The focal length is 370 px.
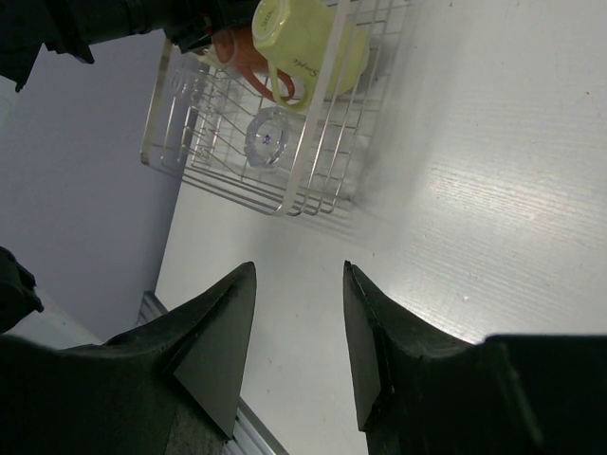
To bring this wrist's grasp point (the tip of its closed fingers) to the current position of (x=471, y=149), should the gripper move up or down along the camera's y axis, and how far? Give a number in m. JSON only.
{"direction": "up", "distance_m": 0.089}

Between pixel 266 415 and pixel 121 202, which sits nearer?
pixel 266 415

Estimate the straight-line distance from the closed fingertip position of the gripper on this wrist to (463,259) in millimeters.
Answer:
238

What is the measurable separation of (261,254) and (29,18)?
36.2cm

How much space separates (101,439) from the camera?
5.0 centimetres

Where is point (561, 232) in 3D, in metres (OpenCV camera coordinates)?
(0.195, 0.006, 0.287)

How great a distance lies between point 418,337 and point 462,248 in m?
0.289

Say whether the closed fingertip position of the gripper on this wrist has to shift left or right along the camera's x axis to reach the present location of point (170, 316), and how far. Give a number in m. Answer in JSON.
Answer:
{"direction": "left", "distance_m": 0.030}

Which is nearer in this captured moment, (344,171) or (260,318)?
(344,171)

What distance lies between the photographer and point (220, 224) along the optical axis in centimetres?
63.9

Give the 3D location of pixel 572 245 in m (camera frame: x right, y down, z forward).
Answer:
(0.199, 0.015, 0.281)

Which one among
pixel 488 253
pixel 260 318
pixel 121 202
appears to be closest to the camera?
pixel 488 253

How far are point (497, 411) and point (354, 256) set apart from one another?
0.398 metres

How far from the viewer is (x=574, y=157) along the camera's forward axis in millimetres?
286

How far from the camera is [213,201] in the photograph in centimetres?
66.3

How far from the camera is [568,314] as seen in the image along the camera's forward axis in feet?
0.912

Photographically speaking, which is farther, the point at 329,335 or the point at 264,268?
the point at 264,268

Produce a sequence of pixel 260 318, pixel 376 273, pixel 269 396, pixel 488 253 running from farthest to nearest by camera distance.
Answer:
pixel 260 318 > pixel 269 396 > pixel 376 273 > pixel 488 253

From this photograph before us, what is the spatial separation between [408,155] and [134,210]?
23.25 inches

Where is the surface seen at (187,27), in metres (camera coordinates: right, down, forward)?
(-0.132, -0.211, 0.393)

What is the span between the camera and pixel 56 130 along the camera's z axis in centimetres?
63.0

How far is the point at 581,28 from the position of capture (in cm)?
29.2

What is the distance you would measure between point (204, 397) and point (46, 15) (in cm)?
35.8

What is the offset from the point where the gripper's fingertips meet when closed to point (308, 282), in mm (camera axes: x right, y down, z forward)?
(2, 53, 326)

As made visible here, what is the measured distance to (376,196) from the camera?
1.364 feet

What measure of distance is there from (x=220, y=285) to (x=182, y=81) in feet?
2.062

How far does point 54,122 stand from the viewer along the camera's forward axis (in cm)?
62.6
